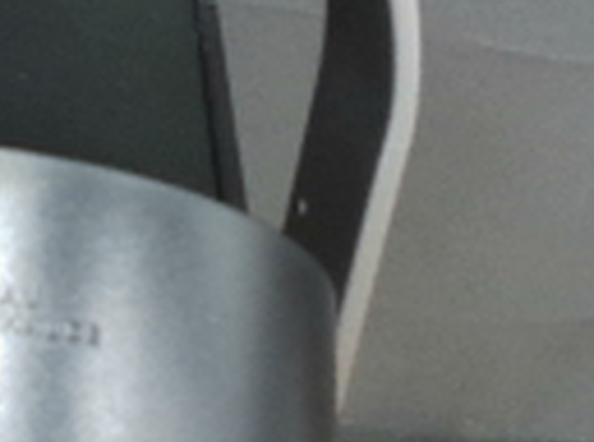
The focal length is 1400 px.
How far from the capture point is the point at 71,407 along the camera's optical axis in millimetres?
131

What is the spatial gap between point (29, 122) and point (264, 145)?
0.288 meters

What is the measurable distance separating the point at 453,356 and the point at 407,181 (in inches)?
4.12

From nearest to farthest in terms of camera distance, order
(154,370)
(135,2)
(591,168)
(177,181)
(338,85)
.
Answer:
(154,370) → (338,85) → (177,181) → (135,2) → (591,168)

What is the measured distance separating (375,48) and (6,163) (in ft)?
0.220

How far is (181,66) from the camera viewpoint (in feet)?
0.977

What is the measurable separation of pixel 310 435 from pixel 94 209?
37 millimetres

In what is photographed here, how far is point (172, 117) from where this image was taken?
285 millimetres

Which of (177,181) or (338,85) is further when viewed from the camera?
(177,181)

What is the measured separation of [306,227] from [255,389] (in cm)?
6.6

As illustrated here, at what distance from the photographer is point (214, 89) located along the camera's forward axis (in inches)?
11.59

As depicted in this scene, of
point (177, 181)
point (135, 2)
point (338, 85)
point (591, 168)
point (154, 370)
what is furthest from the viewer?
point (591, 168)

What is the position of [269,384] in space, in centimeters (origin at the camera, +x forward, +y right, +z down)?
(14.9, -0.3, 1.7)

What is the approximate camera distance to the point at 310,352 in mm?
159

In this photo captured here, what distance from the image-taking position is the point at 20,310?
131 millimetres

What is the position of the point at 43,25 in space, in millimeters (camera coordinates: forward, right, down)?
(296, -54, -42)

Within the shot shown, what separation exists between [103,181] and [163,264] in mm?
10

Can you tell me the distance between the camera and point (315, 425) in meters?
0.157

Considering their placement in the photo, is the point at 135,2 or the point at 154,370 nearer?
the point at 154,370

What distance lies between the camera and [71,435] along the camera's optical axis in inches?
5.11

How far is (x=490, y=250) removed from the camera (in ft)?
2.005

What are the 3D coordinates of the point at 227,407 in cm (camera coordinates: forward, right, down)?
(14.2, -0.7, 1.9)
